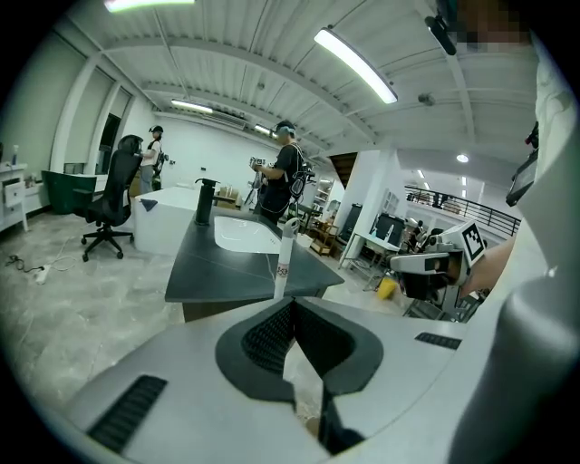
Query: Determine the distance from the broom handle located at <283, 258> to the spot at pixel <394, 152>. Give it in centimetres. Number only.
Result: 325
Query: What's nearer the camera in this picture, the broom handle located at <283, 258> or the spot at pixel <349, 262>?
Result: broom handle located at <283, 258>
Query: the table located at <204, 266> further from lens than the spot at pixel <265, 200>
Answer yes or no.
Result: no
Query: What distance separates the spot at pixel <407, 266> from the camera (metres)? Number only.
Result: 0.18
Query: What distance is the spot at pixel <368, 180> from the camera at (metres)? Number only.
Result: 3.13
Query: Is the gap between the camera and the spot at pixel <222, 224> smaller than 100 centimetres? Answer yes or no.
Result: yes
